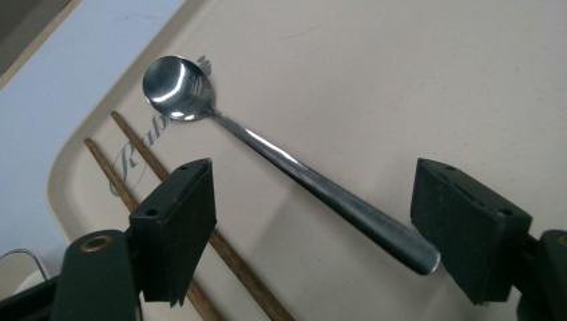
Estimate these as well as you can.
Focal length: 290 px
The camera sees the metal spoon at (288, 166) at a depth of 5.4 inches.
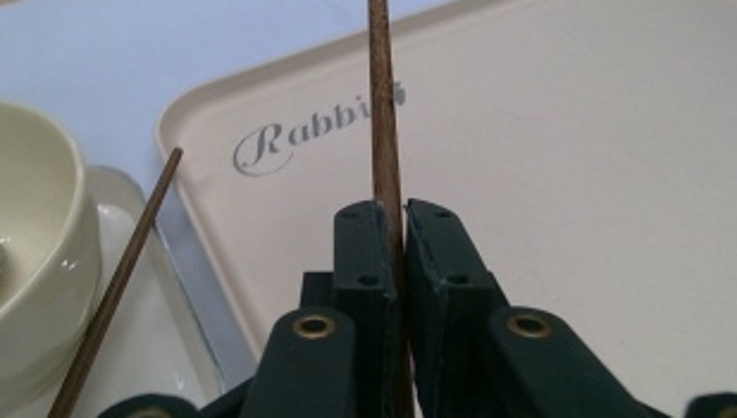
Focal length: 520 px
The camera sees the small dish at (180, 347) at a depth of 7.3 inches.
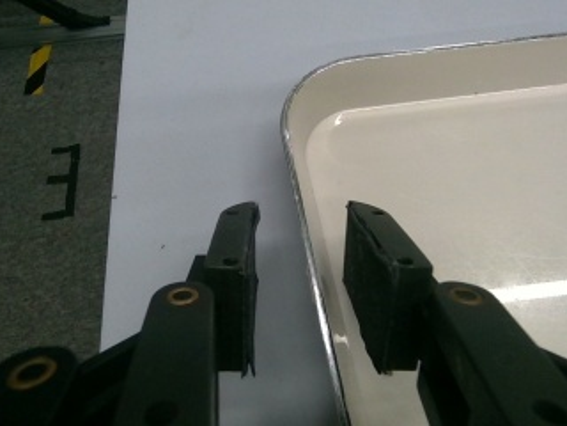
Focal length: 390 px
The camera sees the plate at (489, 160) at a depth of 5.3 inches.
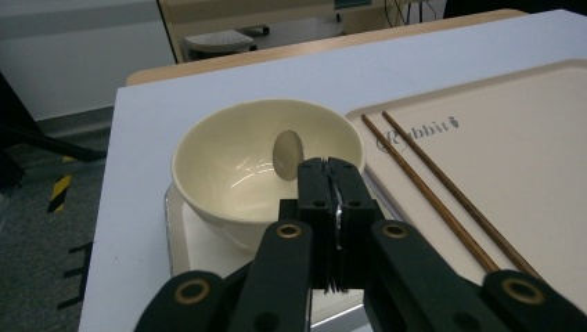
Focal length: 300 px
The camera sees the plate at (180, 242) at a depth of 8.3 inches.
